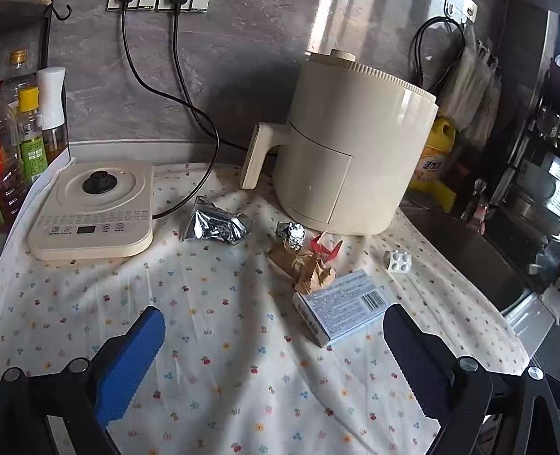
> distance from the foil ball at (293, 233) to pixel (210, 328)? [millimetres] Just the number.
156
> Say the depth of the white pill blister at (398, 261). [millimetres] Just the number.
388
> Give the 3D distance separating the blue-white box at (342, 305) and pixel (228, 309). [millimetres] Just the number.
121
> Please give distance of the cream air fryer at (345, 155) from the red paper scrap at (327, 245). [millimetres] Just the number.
135
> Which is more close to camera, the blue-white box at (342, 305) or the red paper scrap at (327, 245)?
blue-white box
